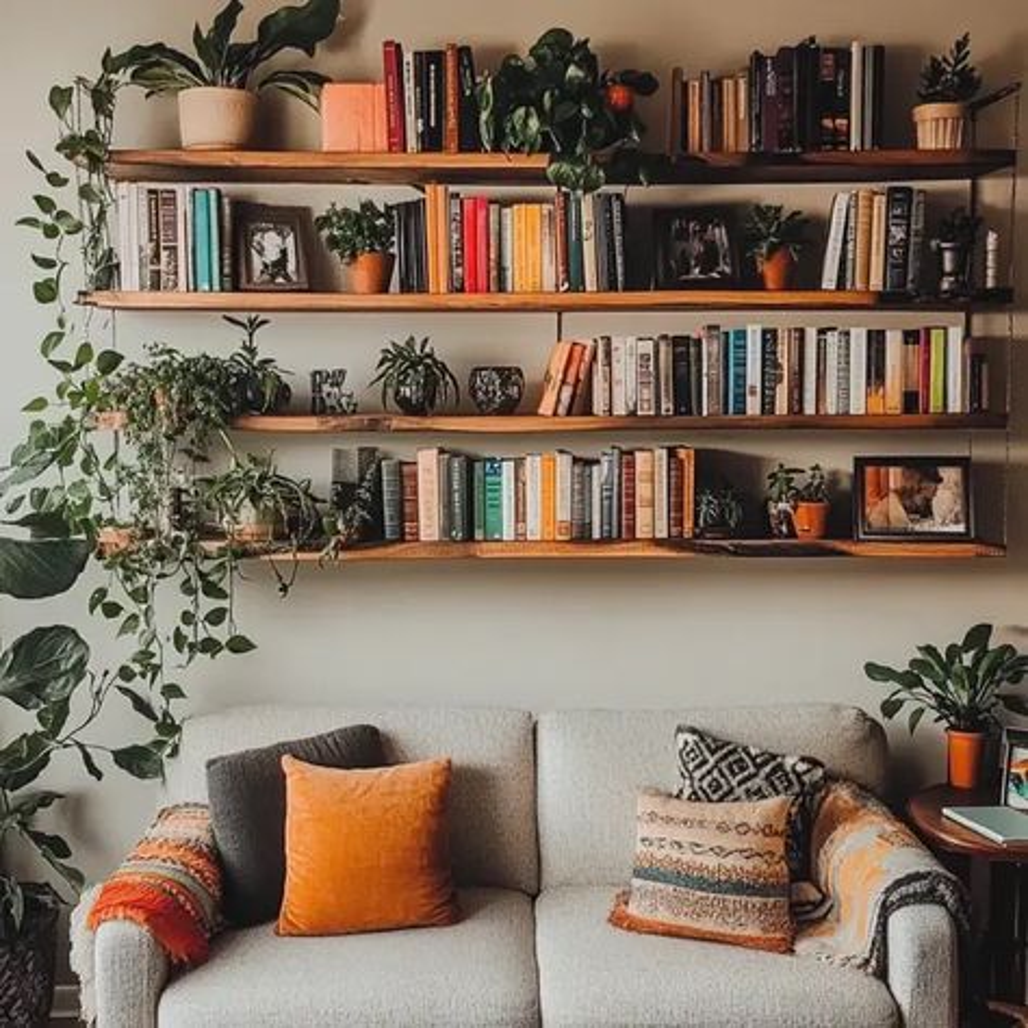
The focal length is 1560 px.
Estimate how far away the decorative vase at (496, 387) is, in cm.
371.1
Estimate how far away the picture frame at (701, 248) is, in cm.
370.9
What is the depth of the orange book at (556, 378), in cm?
368.6
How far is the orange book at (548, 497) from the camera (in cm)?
370.1
